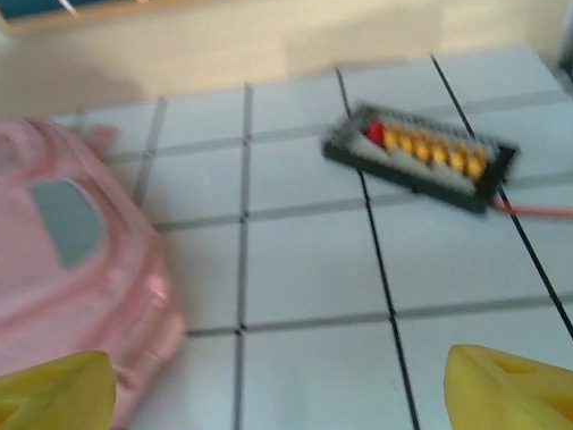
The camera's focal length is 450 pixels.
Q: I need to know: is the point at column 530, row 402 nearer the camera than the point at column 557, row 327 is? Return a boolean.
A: True
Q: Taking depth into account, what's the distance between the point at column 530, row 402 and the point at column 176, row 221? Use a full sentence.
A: Measured point to point, the point at column 530, row 402 and the point at column 176, row 221 are 13.1 in apart.
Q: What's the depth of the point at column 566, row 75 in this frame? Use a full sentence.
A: The camera is separated from the point at column 566, row 75 by 17.7 in.
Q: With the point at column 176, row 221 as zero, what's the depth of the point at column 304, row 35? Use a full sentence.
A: How much farther the point at column 304, row 35 is than the point at column 176, row 221 from the camera: 3.3 in.
